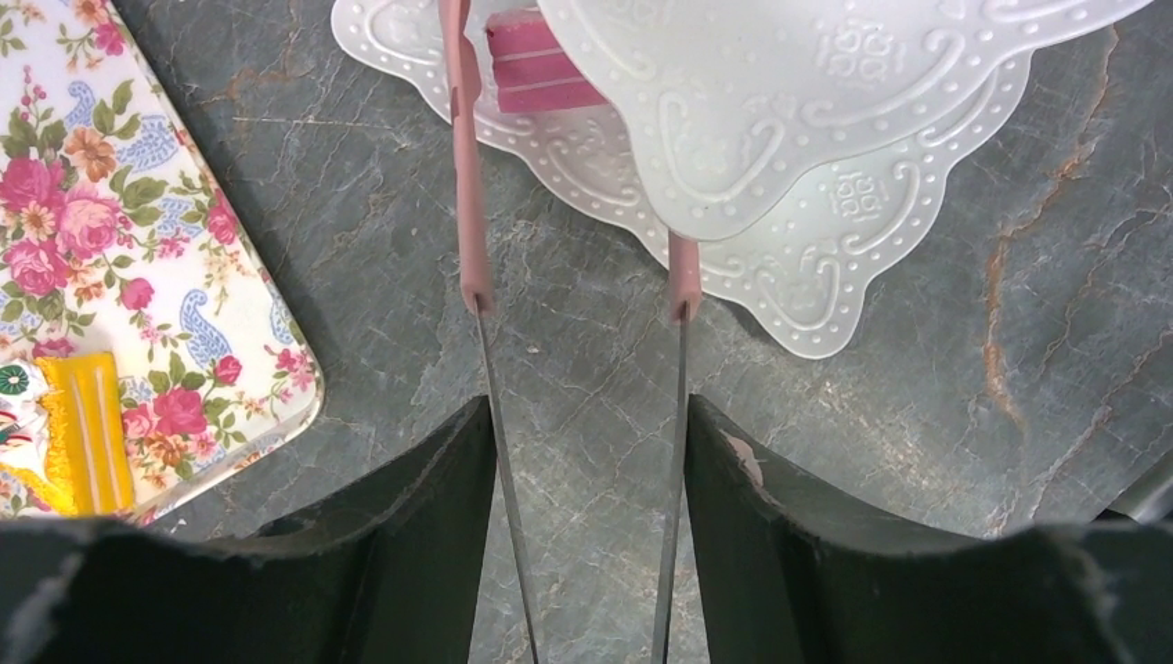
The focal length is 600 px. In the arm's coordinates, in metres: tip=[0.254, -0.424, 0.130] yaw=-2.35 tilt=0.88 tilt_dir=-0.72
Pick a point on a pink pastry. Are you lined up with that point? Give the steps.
Pink pastry: at (540, 79)
Where the gripper would land if it went straight down: (609, 375)
Error right in the picture ≈ -0.023 m
Error up in the picture ≈ 0.115 m
Picture right, in the arm's axes = (cos(yaw), sin(yaw)) = (cos(-2.35), sin(-2.35)) = (-0.703, -0.711)
Picture up, in the arm's axes = (-sin(yaw), cos(yaw)) = (0.711, -0.703)
Move = error right × picture right + error up × picture up = -0.023 × (-0.703, -0.711) + 0.115 × (0.711, -0.703) = (0.098, -0.064) m
Goal = tip + move = (0.254, -0.424) + (0.098, -0.064) = (0.352, -0.488) m
Distance to move = √(0.098² + (-0.064)²) = 0.117 m
Lined up (within 0.02 m)? 0.117 ≥ 0.02, so no
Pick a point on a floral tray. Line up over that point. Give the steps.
Floral tray: at (136, 280)
Where the gripper would land if it went straight down: (609, 375)
Error right in the picture ≈ -0.214 m
Error up in the picture ≈ 0.044 m
Picture right, in the arm's axes = (cos(yaw), sin(yaw)) = (cos(-2.35), sin(-2.35)) = (-0.703, -0.711)
Picture up, in the arm's axes = (-sin(yaw), cos(yaw)) = (0.711, -0.703)
Move = error right × picture right + error up × picture up = -0.214 × (-0.703, -0.711) + 0.044 × (0.711, -0.703) = (0.182, 0.121) m
Goal = tip + move = (0.254, -0.424) + (0.182, 0.121) = (0.436, -0.303) m
Distance to move = √(0.182² + 0.121²) = 0.219 m
Lined up already (within 0.02 m)? 0.219 ≥ 0.02, so no
